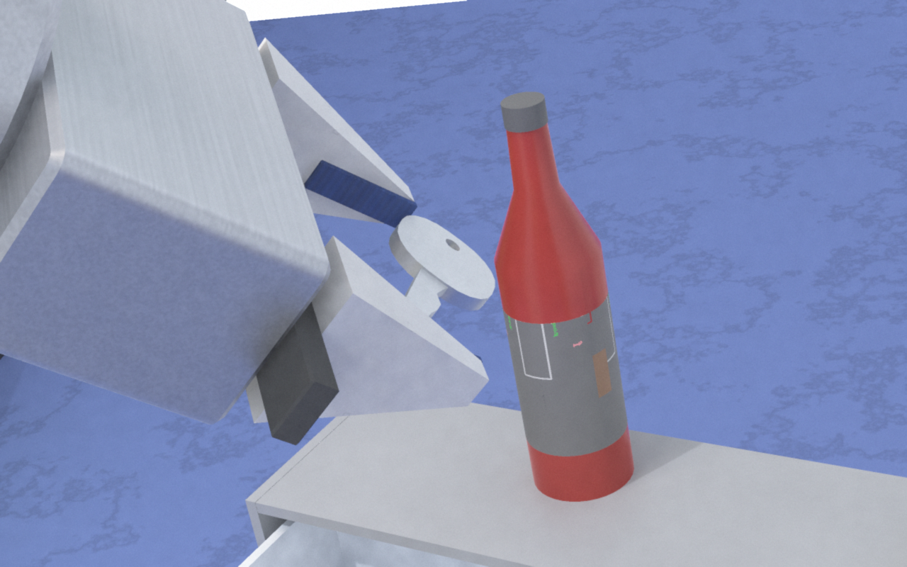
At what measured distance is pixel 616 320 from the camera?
261.9 centimetres

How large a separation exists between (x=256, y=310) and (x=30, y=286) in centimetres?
3.9

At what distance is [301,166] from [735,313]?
7.409ft

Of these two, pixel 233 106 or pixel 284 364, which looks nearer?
pixel 284 364

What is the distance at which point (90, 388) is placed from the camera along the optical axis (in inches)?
107.10

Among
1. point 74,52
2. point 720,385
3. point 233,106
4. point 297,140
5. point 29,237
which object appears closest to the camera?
point 29,237

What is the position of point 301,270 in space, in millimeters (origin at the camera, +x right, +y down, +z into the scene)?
(-26, -2, 284)

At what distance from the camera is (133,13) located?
318 millimetres

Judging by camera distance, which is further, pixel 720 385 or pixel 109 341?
pixel 720 385

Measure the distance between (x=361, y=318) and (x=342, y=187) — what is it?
75 mm

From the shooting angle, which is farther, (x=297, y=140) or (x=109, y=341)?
(x=297, y=140)

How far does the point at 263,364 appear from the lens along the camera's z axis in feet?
0.97

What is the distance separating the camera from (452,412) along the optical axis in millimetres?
1356

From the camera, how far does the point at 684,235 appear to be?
9.323ft

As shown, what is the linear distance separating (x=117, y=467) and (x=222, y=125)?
88.47 inches

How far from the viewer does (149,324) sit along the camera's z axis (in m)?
0.28

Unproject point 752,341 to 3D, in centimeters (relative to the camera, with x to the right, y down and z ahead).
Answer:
(44.8, 8.7, 248.8)

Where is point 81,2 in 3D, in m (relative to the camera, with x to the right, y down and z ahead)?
(-0.069, -0.052, 0.307)

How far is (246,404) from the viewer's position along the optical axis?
258.4 cm

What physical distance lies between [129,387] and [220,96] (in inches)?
2.34

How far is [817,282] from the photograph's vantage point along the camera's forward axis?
2.61 meters

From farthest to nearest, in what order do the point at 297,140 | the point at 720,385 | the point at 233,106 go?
the point at 720,385 > the point at 297,140 > the point at 233,106

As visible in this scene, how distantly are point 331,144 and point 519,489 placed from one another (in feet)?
2.96
